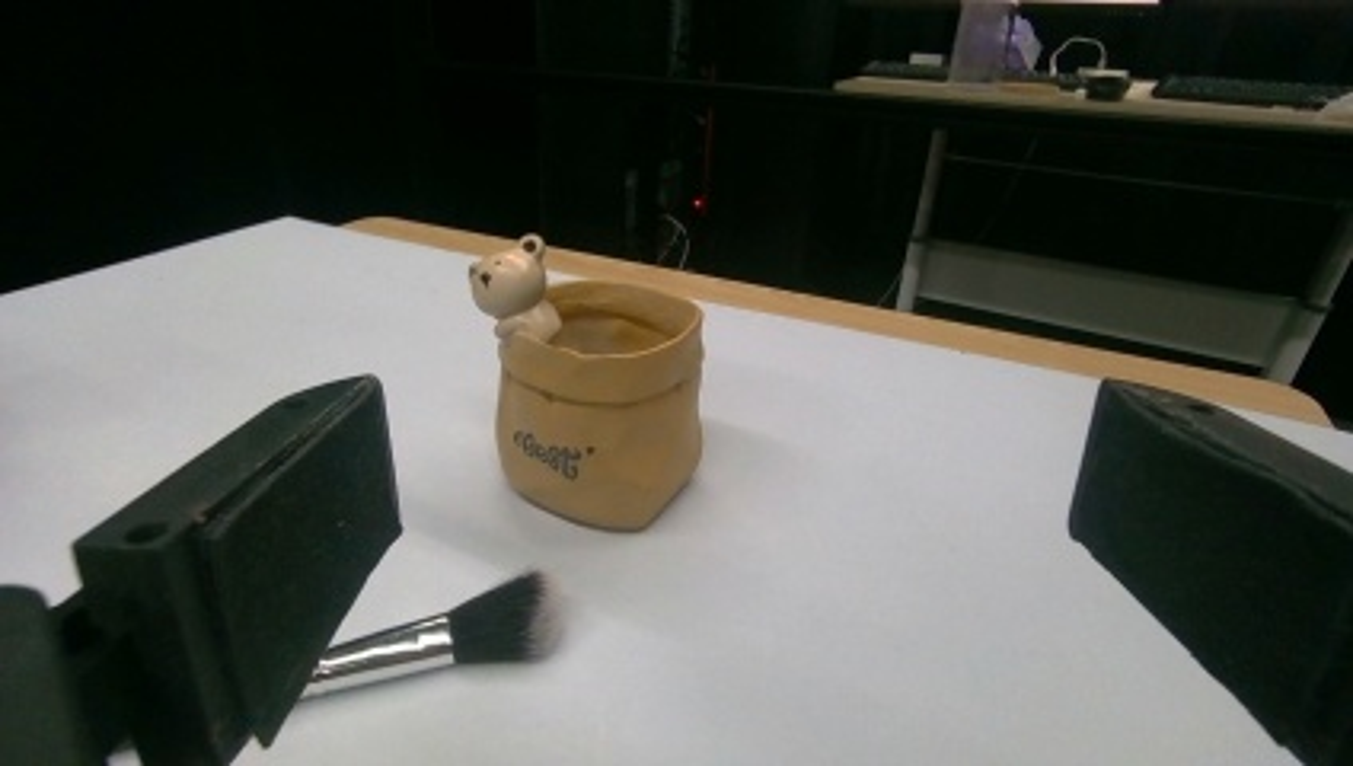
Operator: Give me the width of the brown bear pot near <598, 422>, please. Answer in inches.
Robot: Side to side, the width of the brown bear pot near <598, 422> is about 3.0 inches.
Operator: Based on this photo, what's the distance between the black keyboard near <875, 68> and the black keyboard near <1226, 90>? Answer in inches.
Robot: A string stretched from the black keyboard near <875, 68> to the black keyboard near <1226, 90> would measure 22.6 inches.
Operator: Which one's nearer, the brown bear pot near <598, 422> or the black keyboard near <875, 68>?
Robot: Out of the brown bear pot near <598, 422> and the black keyboard near <875, 68>, closest to the camera is the brown bear pot.
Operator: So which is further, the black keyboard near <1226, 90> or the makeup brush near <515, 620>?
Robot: Comparing the black keyboard near <1226, 90> with the makeup brush near <515, 620>, the object at greater depth is the black keyboard.
